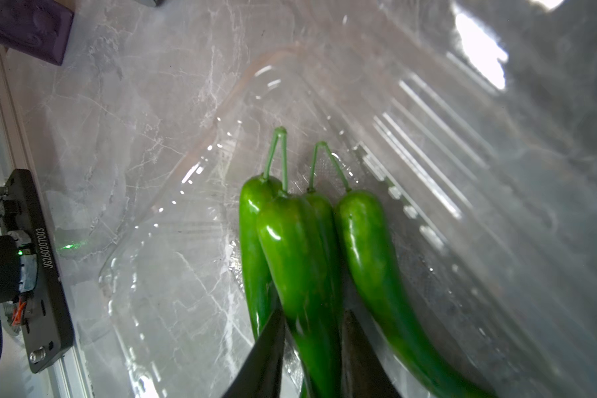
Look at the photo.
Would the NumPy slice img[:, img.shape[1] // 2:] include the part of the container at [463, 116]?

yes

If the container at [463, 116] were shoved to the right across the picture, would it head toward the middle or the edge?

the edge

